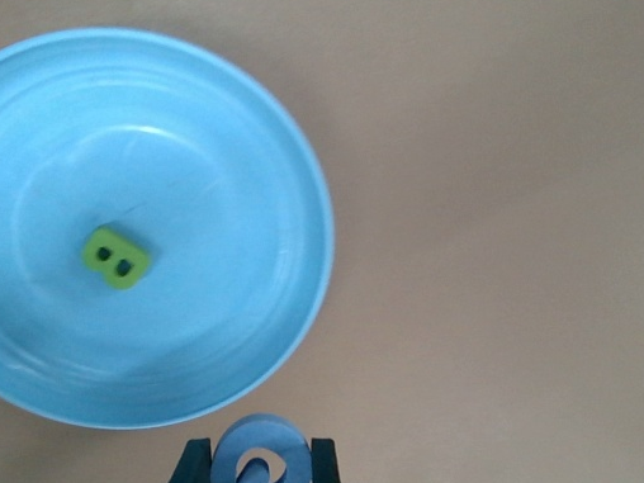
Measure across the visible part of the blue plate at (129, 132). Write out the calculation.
Physical span ≈ 19.5 cm
Opposite edges: (112, 28), (112, 427)
Span in pixels = 427 − 28 = 399 px
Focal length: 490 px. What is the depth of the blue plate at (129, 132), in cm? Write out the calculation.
Depth = focal length × physical span ÷ span in pixels = 490 × 19.5 ÷ 399 = 23.9 cm
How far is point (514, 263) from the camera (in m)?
0.317
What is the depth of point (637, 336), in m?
0.371
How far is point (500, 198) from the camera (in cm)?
29.6
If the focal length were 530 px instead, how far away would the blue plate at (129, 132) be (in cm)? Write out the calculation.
Depth = focal length × physical span ÷ span in pixels = 530 × 19.5 ÷ 399 = 25.9 cm
